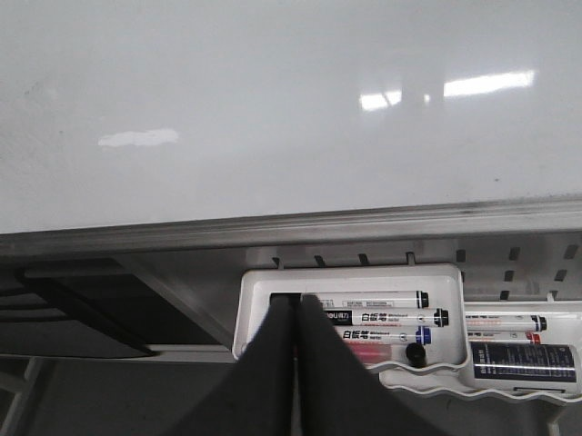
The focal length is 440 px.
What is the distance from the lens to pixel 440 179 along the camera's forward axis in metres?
0.244

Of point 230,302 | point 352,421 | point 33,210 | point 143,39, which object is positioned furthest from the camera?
point 230,302

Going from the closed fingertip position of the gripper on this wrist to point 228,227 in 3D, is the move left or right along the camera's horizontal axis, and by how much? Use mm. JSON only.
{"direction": "left", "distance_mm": 43}

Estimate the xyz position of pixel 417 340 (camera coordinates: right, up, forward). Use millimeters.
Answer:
(103, -110, 374)

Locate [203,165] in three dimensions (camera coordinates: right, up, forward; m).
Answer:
(-0.058, 0.027, 0.281)

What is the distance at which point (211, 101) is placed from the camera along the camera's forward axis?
0.267 m

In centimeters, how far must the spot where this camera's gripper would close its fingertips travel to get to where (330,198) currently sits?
15.3

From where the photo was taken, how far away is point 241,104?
0.861 feet

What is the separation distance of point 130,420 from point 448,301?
3.455 feet

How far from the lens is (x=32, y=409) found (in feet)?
4.011

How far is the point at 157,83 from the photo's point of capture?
0.273 meters

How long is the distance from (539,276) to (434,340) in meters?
0.111

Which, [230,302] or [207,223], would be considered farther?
[230,302]

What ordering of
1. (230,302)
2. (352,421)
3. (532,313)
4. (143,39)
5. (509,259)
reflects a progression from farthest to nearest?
(230,302)
(532,313)
(509,259)
(143,39)
(352,421)

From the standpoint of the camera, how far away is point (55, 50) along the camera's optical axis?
284 millimetres

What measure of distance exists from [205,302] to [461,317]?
280mm

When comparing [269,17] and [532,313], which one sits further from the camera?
[532,313]

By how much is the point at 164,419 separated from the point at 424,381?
2.995 ft

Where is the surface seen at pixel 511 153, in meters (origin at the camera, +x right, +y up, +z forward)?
(0.112, 0.029, 0.231)

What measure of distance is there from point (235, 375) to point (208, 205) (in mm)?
219

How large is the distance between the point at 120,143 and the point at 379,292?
9.68 inches

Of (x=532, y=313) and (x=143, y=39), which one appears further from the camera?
(x=532, y=313)

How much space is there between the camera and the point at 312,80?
24.7 centimetres

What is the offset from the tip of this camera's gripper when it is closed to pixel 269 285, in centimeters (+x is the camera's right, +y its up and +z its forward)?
(-2.5, -4.4, 31.7)

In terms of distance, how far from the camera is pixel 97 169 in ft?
0.993

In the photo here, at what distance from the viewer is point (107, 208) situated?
0.311 m

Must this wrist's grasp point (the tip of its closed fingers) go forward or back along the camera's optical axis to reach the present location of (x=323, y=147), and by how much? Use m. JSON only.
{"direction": "forward", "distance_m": 0.140}
